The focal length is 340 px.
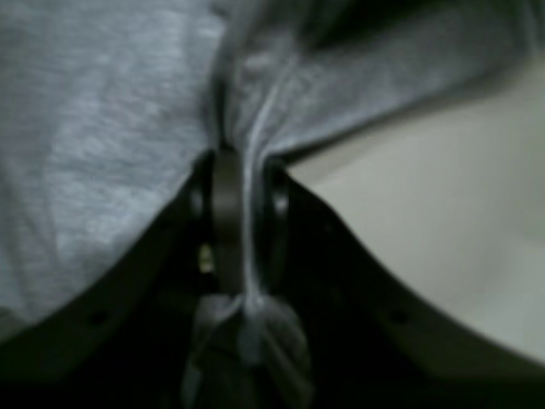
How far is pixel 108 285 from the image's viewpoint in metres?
0.06

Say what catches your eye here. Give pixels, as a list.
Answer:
- T-shirt [71,133]

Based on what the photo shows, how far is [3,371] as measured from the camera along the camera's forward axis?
4.3 cm

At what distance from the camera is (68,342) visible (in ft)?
0.16

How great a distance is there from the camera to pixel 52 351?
47mm

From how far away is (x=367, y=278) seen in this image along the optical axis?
0.07 meters

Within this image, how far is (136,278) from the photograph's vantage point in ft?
0.21

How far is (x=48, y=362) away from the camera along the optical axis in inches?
1.78

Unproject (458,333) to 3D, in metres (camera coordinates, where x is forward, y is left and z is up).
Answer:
(0.054, -0.029, -0.020)

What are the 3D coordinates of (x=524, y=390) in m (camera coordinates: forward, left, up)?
(0.043, -0.031, -0.023)

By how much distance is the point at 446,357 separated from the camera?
0.163 ft
